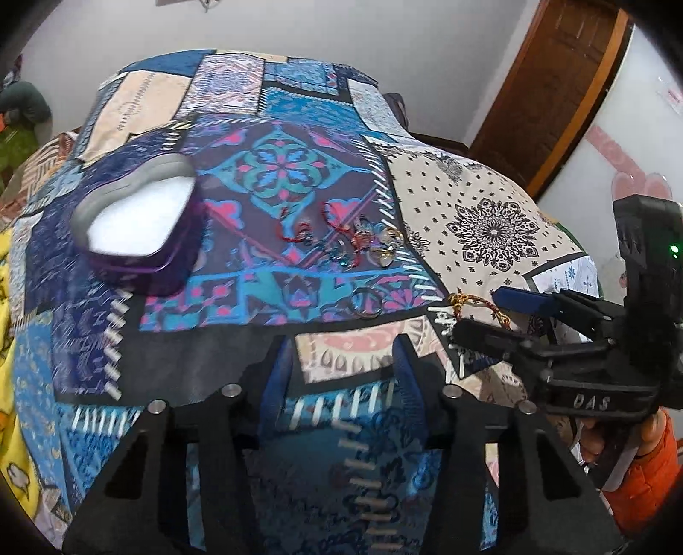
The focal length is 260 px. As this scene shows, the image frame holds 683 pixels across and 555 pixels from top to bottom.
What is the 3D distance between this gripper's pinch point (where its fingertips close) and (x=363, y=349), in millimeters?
18

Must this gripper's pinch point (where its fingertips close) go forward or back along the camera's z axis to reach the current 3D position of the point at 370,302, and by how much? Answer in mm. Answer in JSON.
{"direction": "forward", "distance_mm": 35}

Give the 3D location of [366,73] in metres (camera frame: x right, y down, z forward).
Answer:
(0.143, -1.180, 1.202)

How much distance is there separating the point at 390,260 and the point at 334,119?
0.420 metres

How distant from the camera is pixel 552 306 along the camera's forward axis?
0.488 ft

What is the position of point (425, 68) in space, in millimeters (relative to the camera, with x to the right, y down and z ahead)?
(533, -1325, 1239)

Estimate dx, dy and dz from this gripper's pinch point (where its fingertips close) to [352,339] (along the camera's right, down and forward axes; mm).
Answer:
(6, 1, 14)

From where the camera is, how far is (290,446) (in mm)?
94

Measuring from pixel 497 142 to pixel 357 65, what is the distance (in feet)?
3.957

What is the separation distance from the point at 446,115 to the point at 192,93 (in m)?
1.874

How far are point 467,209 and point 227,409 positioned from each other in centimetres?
29.4

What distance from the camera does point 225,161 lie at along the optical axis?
19.1 centimetres

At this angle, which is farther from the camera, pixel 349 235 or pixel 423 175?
pixel 423 175

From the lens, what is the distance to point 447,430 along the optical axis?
62 mm

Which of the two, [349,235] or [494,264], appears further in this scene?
[494,264]

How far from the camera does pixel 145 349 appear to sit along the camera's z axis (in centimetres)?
10.1

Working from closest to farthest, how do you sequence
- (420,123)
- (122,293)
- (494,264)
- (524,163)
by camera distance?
(122,293) → (494,264) → (524,163) → (420,123)

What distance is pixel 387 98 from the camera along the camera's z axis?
4.247 feet

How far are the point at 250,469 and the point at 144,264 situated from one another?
0.108 meters

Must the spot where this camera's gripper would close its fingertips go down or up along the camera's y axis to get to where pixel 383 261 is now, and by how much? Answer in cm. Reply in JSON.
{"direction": "up", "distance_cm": 4.5}

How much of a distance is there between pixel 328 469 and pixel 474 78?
2218mm

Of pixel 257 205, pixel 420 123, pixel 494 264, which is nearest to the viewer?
pixel 257 205

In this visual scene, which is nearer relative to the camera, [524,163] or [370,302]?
[370,302]

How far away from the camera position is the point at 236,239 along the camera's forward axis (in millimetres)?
160

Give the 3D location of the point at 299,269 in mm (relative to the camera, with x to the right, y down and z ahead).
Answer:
(-26, -3, 162)

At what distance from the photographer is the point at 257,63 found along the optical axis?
18.78 inches

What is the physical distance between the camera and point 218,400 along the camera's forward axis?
0.069 m
